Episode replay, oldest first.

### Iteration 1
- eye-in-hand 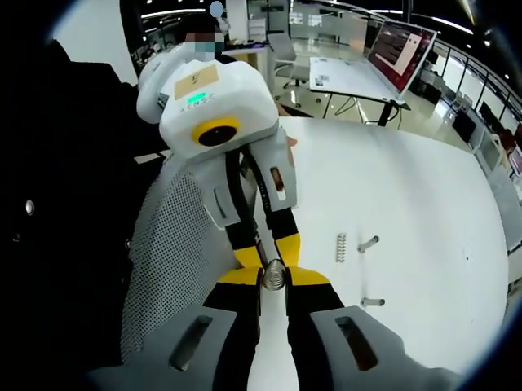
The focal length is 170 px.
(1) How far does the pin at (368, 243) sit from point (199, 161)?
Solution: 26.3 centimetres
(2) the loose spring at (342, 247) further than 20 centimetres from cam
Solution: yes
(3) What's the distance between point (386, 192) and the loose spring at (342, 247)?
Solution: 18.1 centimetres
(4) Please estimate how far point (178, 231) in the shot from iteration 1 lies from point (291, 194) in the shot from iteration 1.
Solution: 15.8 centimetres

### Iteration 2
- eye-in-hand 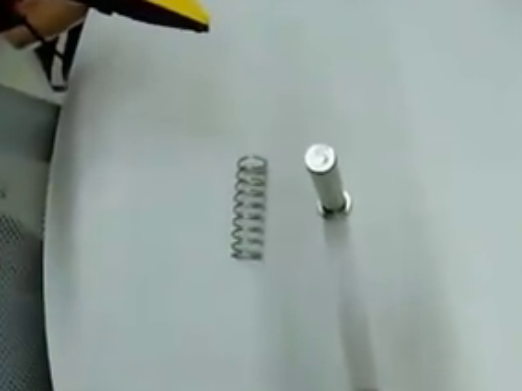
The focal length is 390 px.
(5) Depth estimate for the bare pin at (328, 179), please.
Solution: 14.9 centimetres
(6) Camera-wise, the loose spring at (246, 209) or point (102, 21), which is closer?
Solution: the loose spring at (246, 209)
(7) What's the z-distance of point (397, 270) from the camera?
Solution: 17.4 centimetres
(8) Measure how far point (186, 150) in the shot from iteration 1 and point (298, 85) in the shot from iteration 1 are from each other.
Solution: 253.5 centimetres
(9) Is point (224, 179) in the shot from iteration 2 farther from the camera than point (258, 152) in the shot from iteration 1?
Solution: yes
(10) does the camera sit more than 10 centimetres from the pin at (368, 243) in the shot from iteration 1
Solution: yes
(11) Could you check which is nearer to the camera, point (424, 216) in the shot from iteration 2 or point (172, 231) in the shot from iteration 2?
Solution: point (424, 216) in the shot from iteration 2
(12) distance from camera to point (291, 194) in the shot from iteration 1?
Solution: 13.5 centimetres
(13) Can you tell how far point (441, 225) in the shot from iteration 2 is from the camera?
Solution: 17.4 centimetres
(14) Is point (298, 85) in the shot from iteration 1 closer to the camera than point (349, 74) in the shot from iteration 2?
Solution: no
